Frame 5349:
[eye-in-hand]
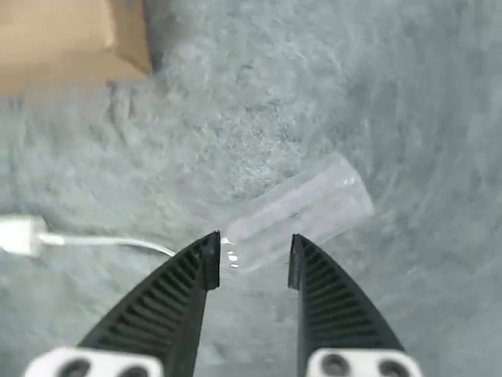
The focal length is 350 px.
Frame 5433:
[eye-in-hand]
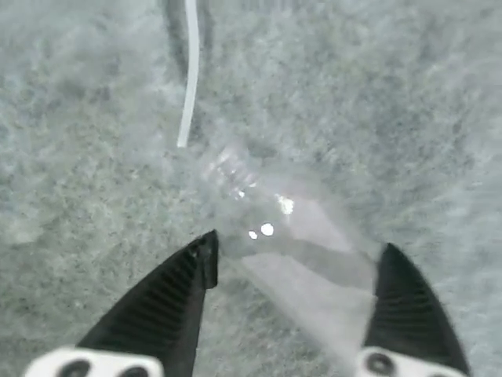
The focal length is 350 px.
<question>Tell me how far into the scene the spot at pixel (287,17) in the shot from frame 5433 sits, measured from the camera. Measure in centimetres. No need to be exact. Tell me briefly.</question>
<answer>13 centimetres.</answer>
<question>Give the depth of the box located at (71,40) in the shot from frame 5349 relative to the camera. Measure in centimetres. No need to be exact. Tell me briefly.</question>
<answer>18 centimetres.</answer>
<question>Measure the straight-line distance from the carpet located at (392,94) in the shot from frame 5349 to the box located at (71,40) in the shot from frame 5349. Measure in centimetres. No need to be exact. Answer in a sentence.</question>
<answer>I get 19 centimetres.</answer>
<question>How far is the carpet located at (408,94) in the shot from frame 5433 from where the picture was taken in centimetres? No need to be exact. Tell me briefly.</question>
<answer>Depth: 15 centimetres.</answer>
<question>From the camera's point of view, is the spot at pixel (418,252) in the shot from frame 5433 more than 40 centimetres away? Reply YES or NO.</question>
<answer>NO</answer>
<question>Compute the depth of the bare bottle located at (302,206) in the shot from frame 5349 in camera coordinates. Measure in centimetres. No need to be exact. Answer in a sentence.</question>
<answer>I'd say 24 centimetres.</answer>
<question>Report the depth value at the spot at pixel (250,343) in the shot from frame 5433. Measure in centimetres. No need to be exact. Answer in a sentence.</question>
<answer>Its depth is about 18 centimetres.</answer>
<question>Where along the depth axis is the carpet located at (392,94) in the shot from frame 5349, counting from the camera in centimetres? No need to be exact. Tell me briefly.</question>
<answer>Approximately 24 centimetres.</answer>
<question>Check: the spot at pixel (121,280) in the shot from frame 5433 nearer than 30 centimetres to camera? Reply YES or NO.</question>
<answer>YES</answer>
